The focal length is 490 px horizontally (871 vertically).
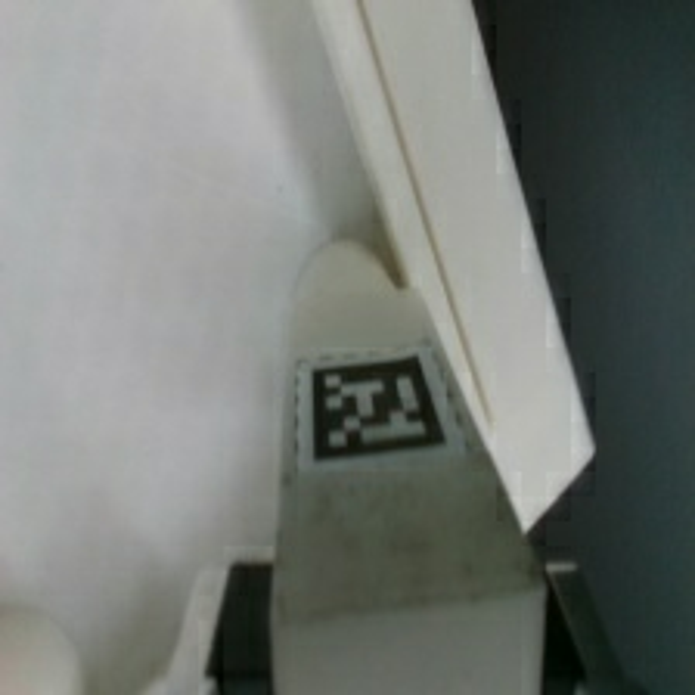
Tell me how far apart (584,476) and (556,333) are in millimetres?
55

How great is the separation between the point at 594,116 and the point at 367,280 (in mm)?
79

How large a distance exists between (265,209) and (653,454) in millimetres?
137

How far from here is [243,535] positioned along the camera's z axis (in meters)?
0.150

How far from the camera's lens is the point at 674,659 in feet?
0.599

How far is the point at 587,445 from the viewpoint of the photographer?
13.2cm

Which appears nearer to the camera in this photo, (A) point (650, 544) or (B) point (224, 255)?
(B) point (224, 255)

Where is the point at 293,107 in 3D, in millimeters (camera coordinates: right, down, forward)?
(-16, -36, 132)

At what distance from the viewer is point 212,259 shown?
0.446 ft

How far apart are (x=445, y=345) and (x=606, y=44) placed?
0.240ft

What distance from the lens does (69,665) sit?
14.6 centimetres

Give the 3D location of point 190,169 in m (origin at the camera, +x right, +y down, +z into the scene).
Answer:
(-0.043, -0.026, 0.131)

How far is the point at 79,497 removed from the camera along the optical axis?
0.467ft

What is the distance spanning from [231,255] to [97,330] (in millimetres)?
38

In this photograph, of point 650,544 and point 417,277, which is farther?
point 650,544

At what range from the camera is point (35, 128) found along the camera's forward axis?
12.5 cm

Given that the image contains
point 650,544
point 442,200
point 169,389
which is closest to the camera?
point 442,200

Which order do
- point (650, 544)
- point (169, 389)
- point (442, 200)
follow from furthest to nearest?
point (650, 544)
point (169, 389)
point (442, 200)

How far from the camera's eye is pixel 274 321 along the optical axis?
14.1 cm

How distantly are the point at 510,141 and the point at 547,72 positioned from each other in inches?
0.58

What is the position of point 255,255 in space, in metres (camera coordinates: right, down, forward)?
(-0.027, -0.014, 0.137)

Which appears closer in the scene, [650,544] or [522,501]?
[522,501]

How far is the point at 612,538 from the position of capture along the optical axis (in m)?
0.171
